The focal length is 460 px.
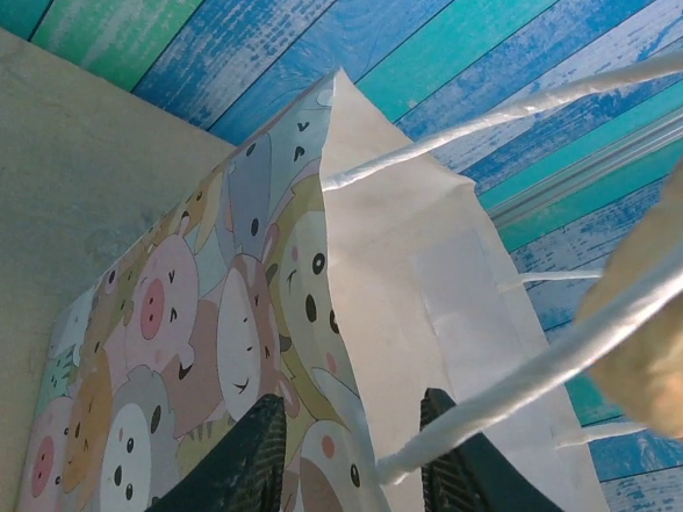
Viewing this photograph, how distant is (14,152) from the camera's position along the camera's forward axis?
0.344 meters

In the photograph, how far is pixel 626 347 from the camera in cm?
10.9

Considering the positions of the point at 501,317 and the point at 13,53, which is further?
the point at 13,53

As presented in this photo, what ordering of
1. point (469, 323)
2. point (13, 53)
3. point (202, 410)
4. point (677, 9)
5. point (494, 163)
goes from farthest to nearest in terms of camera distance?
point (494, 163)
point (677, 9)
point (13, 53)
point (469, 323)
point (202, 410)

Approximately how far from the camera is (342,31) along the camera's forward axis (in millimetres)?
483

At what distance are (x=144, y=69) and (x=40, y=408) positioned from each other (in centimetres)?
34.5

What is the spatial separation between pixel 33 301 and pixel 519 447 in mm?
311

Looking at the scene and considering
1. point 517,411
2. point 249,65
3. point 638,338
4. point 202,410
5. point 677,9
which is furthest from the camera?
point 677,9

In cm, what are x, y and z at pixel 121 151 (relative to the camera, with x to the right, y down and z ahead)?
(-20.4, -9.7, 42.3)

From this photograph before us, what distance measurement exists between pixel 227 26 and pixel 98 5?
0.113m

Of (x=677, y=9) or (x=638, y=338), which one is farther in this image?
(x=677, y=9)

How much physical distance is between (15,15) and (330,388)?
0.469 m

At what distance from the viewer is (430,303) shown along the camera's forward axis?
9.80 inches

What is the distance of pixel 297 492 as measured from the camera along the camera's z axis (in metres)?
0.111

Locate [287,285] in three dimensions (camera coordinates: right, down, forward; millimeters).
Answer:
(-15, 8, 127)

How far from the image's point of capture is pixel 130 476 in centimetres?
16.8

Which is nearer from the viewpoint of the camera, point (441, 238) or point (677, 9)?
point (441, 238)

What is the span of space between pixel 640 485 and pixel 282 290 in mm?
752

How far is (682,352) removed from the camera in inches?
3.96

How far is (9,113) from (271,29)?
9.71 inches

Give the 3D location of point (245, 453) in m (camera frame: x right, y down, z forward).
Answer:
(-0.014, 0.029, 0.067)

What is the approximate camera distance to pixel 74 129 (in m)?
0.394

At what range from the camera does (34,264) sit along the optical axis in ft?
1.043
